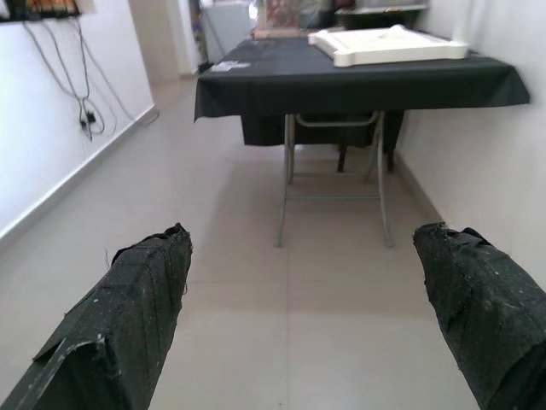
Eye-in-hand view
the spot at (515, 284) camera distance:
6.9 cm.
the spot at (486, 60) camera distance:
91.4 cm.
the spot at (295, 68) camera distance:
95.6 cm.
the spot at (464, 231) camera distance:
9.3 cm.
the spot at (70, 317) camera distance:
6.4 cm.
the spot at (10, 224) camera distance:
159.9 cm.
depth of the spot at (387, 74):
87.0 cm.
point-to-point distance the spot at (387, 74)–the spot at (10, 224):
173.0 cm.
